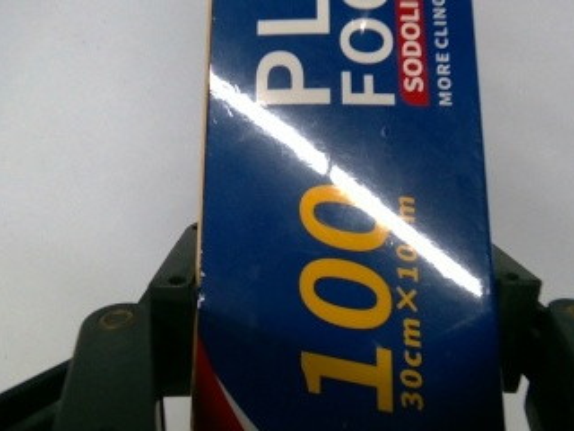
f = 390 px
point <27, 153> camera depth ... 16 centimeters
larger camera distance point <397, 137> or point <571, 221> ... point <571, 221>
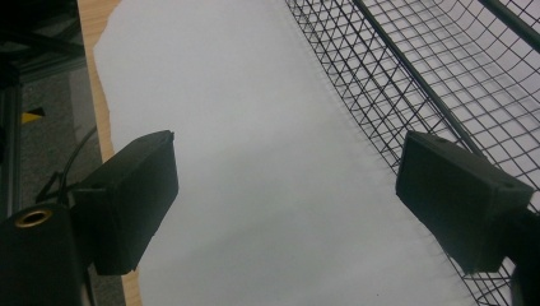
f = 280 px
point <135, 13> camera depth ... 28 centimeters
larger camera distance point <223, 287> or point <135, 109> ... point <135, 109>
